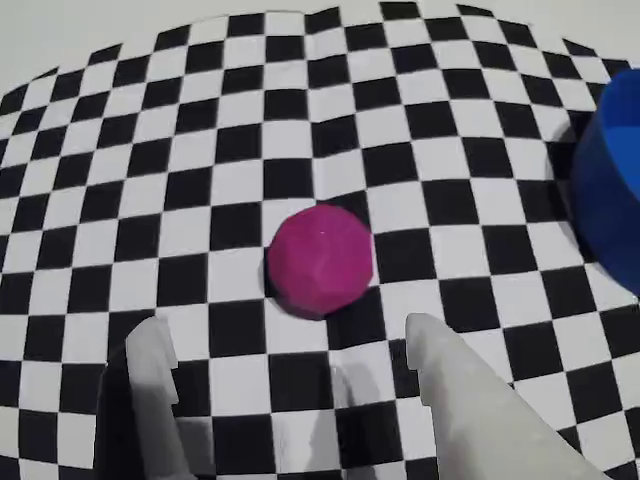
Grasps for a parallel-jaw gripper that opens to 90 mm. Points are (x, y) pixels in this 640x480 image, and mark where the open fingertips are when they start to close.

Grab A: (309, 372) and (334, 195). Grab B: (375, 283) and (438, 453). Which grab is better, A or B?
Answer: A

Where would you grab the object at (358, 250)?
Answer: [[242, 286], [404, 269]]

